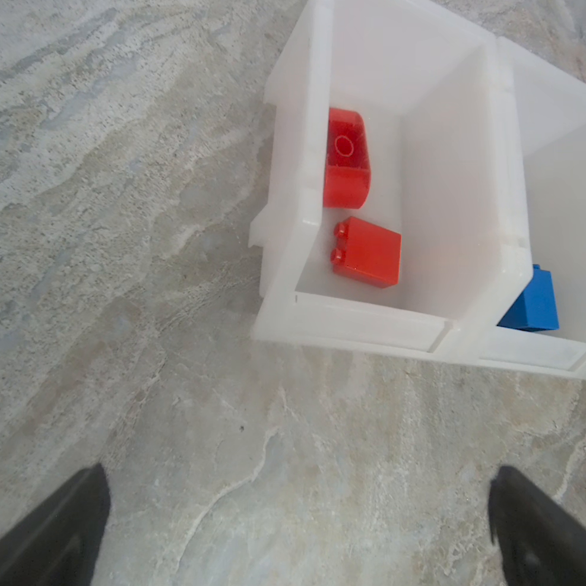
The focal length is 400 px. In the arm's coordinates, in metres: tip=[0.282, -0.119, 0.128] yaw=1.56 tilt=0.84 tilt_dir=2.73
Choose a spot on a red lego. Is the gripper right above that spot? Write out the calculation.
Red lego: pixel (368, 246)
Going straight down, the gripper lands at: (199, 438)
Error right in the image ≈ 0.092 m
Error up in the image ≈ 0.098 m
Image right, in the arm's axes = (cos(yaw), sin(yaw)) = (cos(1.56), sin(1.56)) = (0.011, 1.000)
Image up, in the arm's axes = (-sin(yaw), cos(yaw)) = (-1.000, 0.011)
Move = error right × image right + error up × image up = 0.092 × (0.011, 1.000) + 0.098 × (-1.000, 0.011) = (-0.097, 0.093) m
Goal = tip + move = (0.282, -0.119) + (-0.097, 0.093) = (0.185, -0.026) m
Length of the move = √((-0.097)² + 0.093²) = 0.134 m
Lined up (within 0.02 m)? 0.134 ≥ 0.02, so no
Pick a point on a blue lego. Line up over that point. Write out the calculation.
Blue lego: pixel (530, 316)
Going straight down, the gripper lands at: (199, 438)
Error right in the image ≈ 0.206 m
Error up in the image ≈ 0.062 m
Image right, in the arm's axes = (cos(yaw), sin(yaw)) = (cos(1.56), sin(1.56)) = (0.011, 1.000)
Image up, in the arm's axes = (-sin(yaw), cos(yaw)) = (-1.000, 0.011)
Move = error right × image right + error up × image up = 0.206 × (0.011, 1.000) + 0.062 × (-1.000, 0.011) = (-0.060, 0.207) m
Goal = tip + move = (0.282, -0.119) + (-0.060, 0.207) = (0.222, 0.088) m
Length of the move = √((-0.060)² + 0.207²) = 0.216 m
Lined up before moving (within 0.02 m)? 0.216 ≥ 0.02, so no
